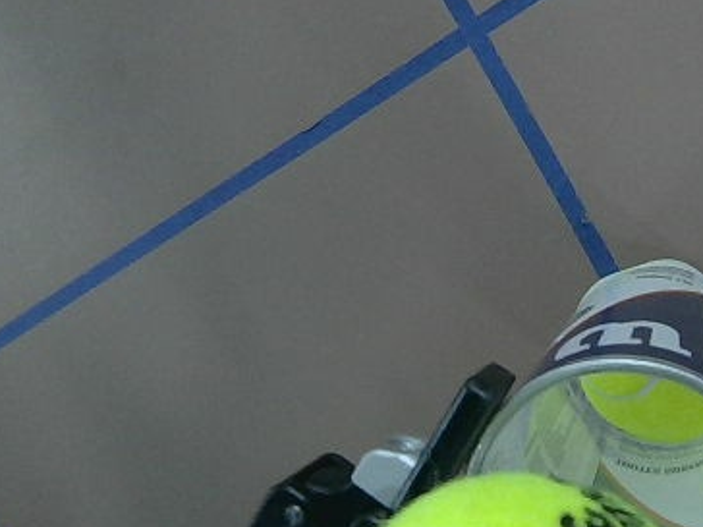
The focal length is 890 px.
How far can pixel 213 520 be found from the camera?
50.6 centimetres

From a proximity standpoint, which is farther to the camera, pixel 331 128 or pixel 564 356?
pixel 331 128

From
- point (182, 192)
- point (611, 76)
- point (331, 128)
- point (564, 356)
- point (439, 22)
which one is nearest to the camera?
point (564, 356)

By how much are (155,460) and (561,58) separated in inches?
12.22

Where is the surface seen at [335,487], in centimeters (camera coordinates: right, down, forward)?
(-0.3, 4.9, 20.0)

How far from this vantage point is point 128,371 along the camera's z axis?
515mm

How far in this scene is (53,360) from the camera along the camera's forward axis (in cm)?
53.4

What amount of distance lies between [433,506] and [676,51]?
29.6 cm

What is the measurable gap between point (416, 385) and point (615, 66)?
0.182 meters

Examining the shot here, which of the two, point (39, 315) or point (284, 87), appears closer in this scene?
point (284, 87)

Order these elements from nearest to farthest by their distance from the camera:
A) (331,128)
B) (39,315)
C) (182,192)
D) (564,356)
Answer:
(564,356) → (331,128) → (182,192) → (39,315)

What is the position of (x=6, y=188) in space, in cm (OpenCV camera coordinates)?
(-19.5, -4.4, 53.1)

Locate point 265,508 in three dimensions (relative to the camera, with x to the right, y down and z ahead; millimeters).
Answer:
(-18, 54, 204)

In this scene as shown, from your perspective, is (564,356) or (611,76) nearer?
(564,356)

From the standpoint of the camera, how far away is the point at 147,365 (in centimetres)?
50.9

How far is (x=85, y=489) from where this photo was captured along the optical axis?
0.537 meters

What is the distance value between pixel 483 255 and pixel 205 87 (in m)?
0.171

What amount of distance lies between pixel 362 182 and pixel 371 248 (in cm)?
3.3

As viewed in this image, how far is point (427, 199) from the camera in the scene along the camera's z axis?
43.1 cm

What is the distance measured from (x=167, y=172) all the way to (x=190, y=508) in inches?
7.27

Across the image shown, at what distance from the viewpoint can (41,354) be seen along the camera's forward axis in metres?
0.537

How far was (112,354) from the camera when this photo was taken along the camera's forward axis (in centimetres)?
51.8

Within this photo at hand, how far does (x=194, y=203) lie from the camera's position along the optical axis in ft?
1.587
